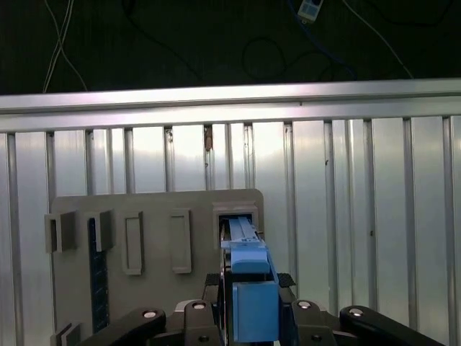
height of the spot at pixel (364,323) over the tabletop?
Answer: around 7 inches
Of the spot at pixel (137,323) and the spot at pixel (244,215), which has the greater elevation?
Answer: the spot at pixel (137,323)
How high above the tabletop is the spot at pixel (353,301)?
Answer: around 0 inches
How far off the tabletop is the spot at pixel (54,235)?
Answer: around 1 inch
